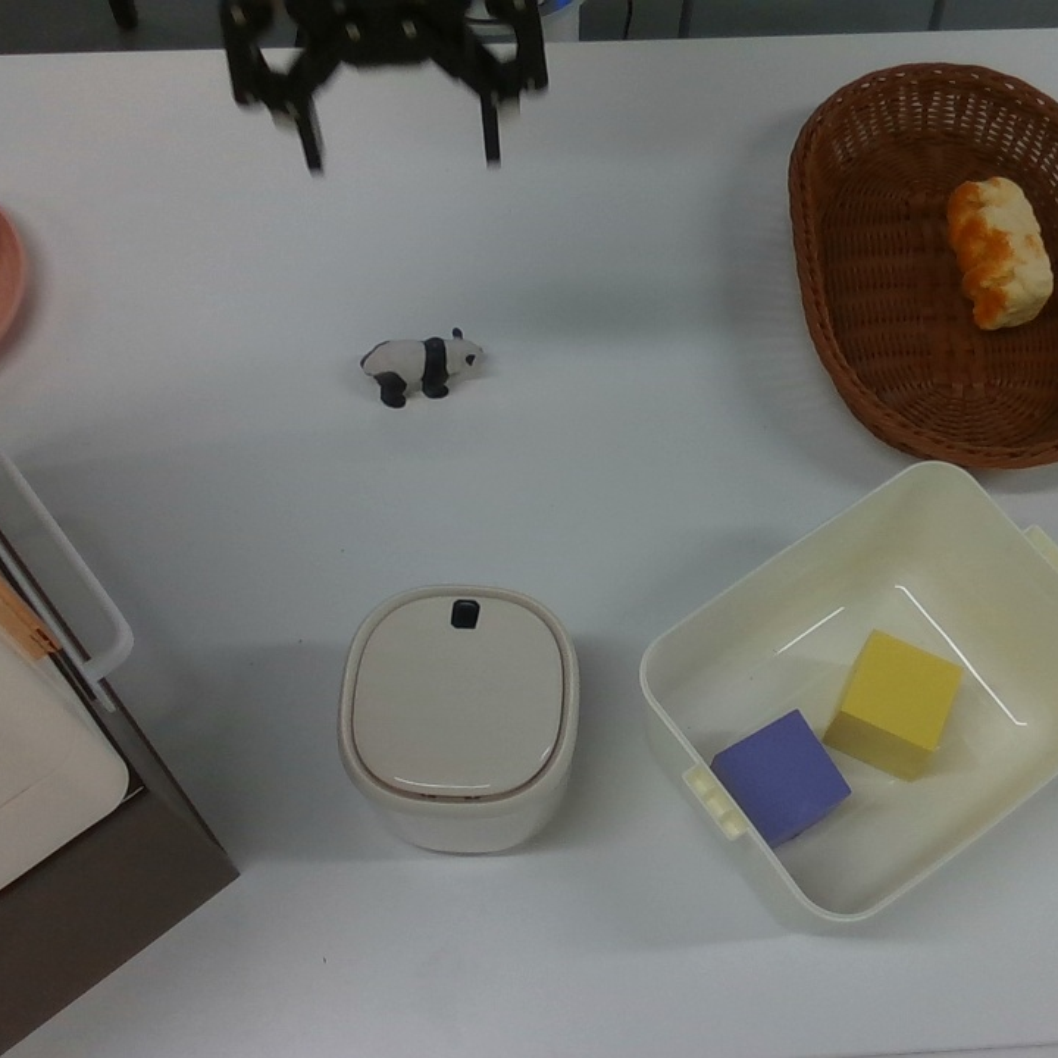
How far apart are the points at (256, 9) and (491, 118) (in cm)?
11.9
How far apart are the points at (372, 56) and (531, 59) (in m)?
0.07
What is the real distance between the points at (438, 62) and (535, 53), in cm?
4.5
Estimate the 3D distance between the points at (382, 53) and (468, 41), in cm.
4.2
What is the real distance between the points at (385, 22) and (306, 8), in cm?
3.5
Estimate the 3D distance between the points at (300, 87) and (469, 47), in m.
0.08
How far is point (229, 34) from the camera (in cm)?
59.1
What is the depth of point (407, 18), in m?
0.58
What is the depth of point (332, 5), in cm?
58.4
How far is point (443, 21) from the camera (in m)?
0.59
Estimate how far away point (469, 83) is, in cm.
62.2
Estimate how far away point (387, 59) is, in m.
0.61
